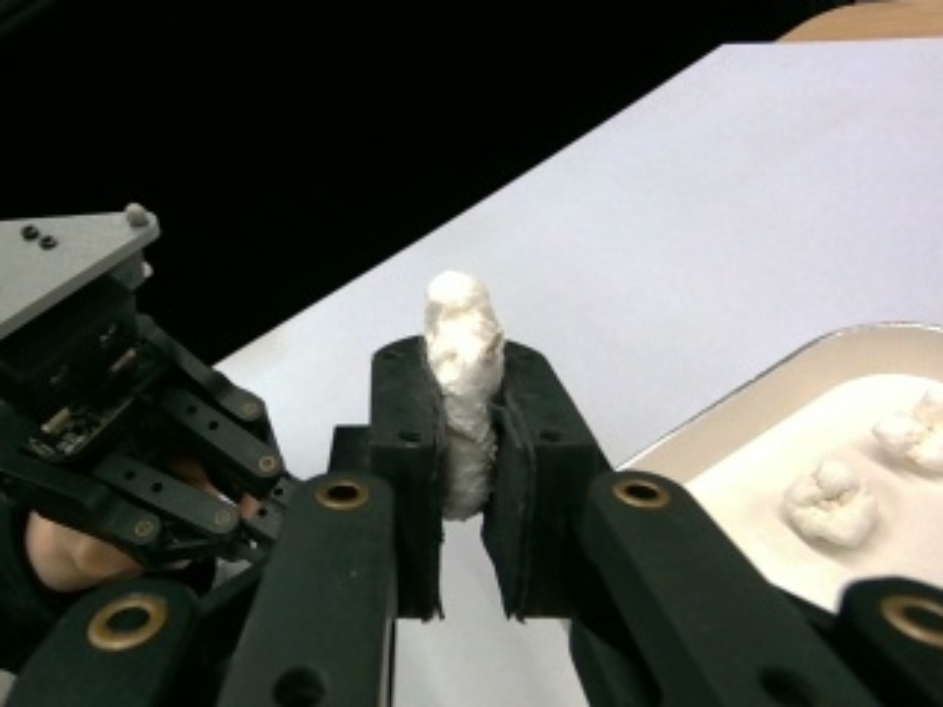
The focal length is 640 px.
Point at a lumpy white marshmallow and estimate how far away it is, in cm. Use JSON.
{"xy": [464, 337], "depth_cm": 9.7}
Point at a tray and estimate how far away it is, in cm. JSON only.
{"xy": [800, 419], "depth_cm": 21.9}
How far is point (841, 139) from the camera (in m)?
0.34
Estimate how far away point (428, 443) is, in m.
0.08
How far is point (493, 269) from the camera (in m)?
0.42
